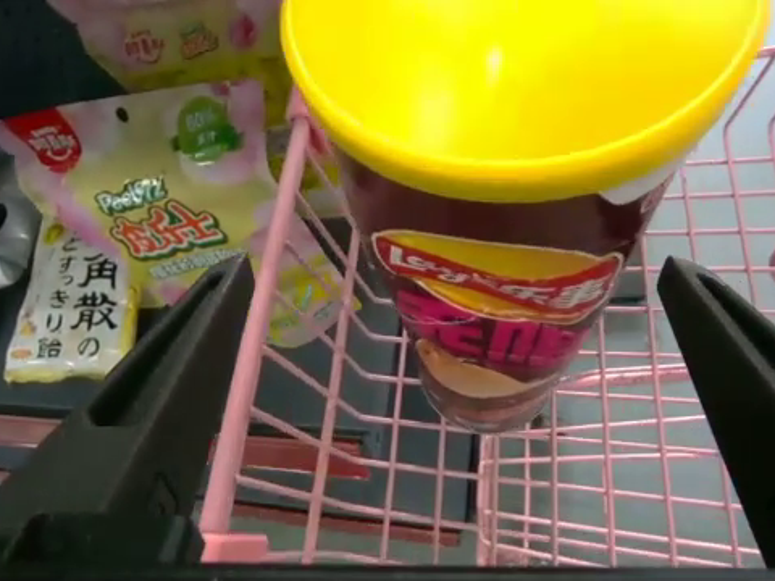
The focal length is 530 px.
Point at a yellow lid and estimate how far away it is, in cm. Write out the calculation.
Pixel: (499, 99)
Edges: (307, 100), (727, 100)
Size in pixels = 727 − 307 = 420 px
Real size ≈ 5.5 cm
Distance from the camera = focal length × real size / size in pixels = 530 × 5.5 / 420 = 6.9 cm
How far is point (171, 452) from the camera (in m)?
0.082
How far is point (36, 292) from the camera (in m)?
0.471
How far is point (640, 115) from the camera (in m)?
0.068
